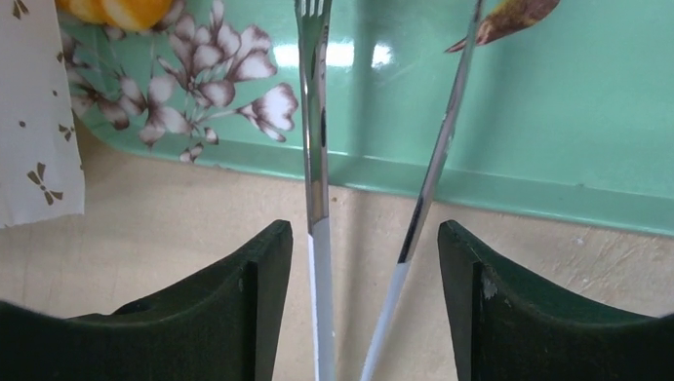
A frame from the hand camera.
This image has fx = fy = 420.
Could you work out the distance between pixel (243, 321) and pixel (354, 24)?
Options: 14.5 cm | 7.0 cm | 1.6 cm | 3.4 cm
14.5 cm
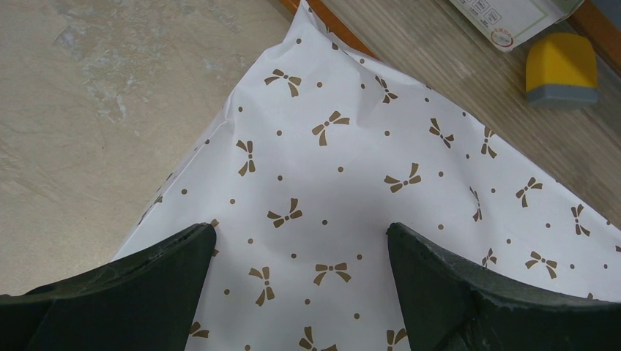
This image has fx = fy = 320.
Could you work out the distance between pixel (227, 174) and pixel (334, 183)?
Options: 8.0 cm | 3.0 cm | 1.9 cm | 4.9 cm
4.9 cm
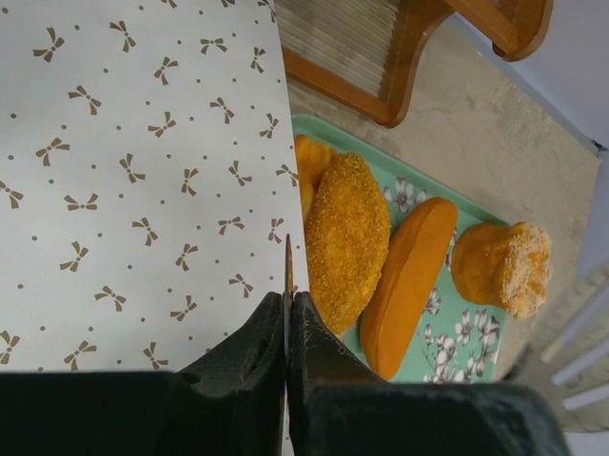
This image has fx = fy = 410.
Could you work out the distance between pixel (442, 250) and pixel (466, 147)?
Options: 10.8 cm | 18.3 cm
18.3 cm
